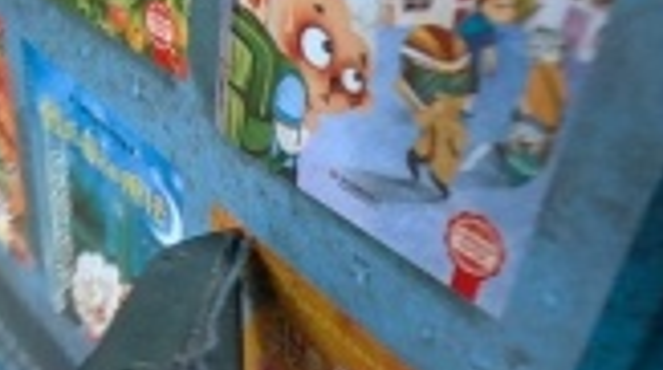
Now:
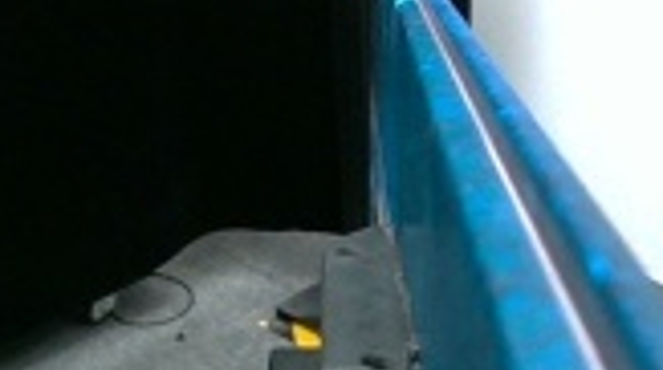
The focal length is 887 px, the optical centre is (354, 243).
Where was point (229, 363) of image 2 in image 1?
hidden
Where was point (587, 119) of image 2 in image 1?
out of view
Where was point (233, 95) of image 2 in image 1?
out of view
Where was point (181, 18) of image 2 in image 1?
out of view
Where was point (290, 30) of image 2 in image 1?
out of view
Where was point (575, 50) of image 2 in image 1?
out of view
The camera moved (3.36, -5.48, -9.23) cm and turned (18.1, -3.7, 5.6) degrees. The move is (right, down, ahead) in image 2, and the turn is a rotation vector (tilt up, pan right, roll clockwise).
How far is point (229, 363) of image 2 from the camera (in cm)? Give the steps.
Match in image 1: hidden, so can't triangulate
Depth by eye ≈ 172.2 cm
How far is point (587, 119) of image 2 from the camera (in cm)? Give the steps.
Match in image 1: out of view, so can't triangulate
Depth by eye ≈ 168.3 cm
